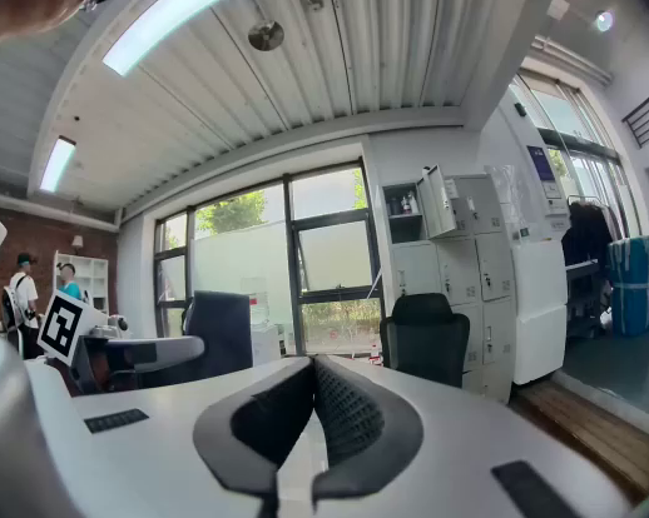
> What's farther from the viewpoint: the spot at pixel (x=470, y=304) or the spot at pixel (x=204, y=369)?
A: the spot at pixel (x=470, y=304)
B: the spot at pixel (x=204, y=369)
A
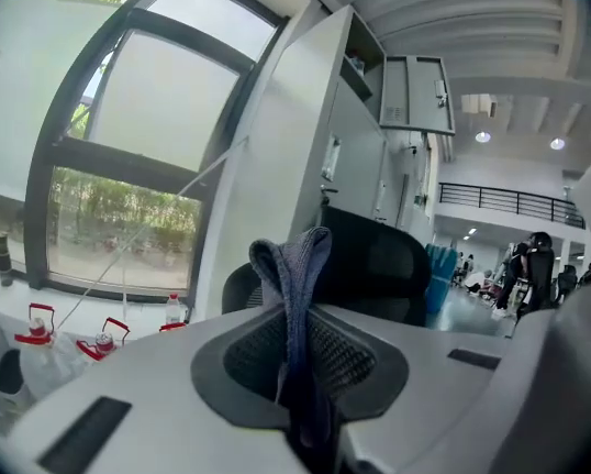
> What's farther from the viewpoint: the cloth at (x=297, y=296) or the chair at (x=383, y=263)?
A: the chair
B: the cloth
A
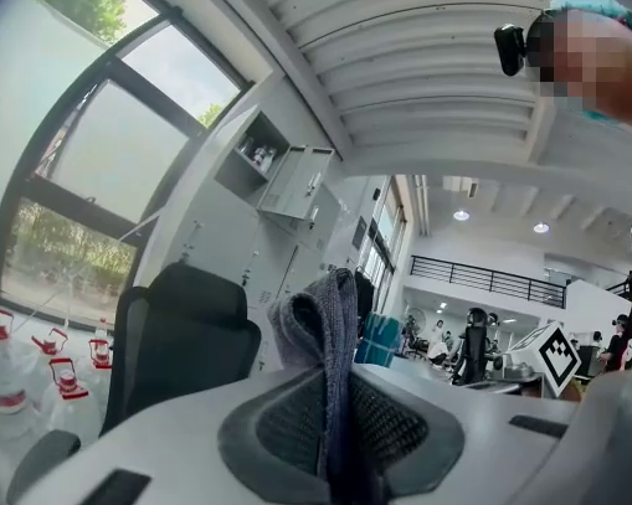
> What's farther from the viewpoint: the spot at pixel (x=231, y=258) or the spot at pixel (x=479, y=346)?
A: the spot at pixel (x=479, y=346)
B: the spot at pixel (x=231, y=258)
A
